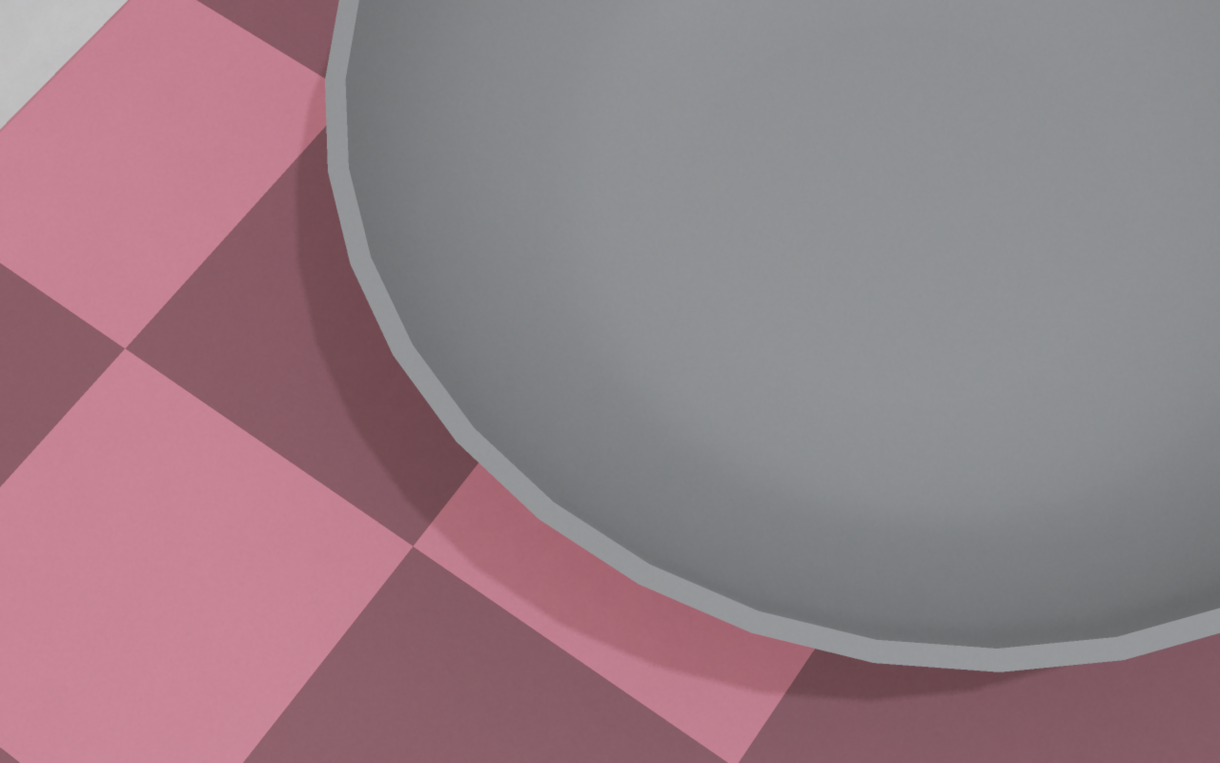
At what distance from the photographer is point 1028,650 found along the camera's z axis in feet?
0.71

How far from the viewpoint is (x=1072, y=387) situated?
273 mm

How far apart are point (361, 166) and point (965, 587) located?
10.5 centimetres

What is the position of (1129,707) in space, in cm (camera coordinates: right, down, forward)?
(7.7, 4.8, 25.6)

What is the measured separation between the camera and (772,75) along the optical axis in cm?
29.8

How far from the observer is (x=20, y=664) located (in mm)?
261

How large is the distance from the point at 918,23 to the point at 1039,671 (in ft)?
0.38

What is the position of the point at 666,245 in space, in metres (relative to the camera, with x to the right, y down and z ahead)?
(0.009, -0.022, 0.285)

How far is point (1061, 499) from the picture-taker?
260 millimetres

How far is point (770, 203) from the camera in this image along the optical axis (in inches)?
11.34

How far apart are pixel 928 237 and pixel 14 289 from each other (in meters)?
0.15

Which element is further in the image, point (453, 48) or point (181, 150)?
point (181, 150)

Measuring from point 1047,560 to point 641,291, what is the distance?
0.253 ft

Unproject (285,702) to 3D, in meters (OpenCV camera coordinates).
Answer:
(-0.048, 0.048, 0.258)

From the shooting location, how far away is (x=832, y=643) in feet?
0.71

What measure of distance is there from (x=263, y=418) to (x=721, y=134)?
90 mm

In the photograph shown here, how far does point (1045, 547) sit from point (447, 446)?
3.66 inches

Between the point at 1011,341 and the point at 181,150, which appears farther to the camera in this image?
the point at 181,150

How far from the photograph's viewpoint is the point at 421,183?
10.47 inches

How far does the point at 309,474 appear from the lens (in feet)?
0.90
